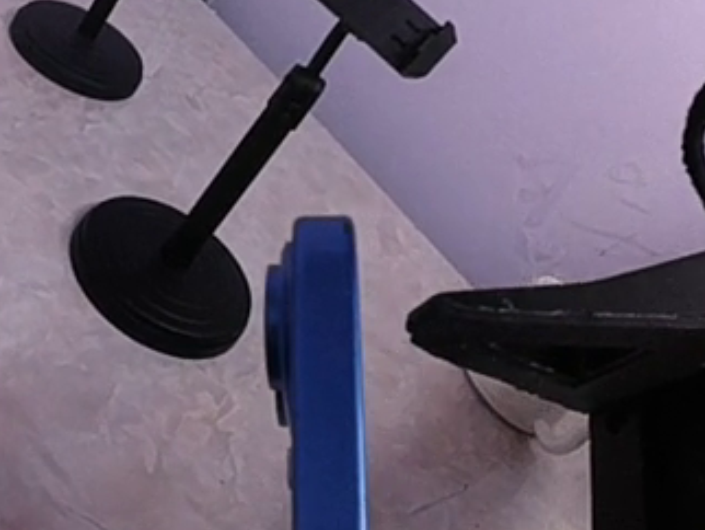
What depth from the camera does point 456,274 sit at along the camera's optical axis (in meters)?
0.715

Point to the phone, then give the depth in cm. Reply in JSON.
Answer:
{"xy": [322, 463], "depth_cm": 7.6}

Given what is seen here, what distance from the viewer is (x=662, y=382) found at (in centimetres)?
17.8

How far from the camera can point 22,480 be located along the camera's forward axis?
11.29 inches

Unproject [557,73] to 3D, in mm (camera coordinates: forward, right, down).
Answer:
(729, 203, -187)

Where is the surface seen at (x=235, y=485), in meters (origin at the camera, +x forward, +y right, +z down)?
(0.362, -0.056, 0.107)

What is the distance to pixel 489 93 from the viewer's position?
2.515 feet

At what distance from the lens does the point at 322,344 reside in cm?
8.1

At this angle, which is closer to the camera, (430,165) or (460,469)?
(460,469)

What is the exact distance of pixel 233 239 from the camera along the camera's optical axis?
518 millimetres

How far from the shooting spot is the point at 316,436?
7.7 centimetres

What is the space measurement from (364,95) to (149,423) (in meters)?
0.556

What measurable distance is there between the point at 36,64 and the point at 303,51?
0.412m

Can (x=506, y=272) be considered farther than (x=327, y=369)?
Yes

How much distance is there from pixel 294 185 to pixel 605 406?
0.473 meters

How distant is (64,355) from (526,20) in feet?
1.883

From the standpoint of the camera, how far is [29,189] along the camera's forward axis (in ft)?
1.363

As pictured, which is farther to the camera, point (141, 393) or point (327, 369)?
point (141, 393)
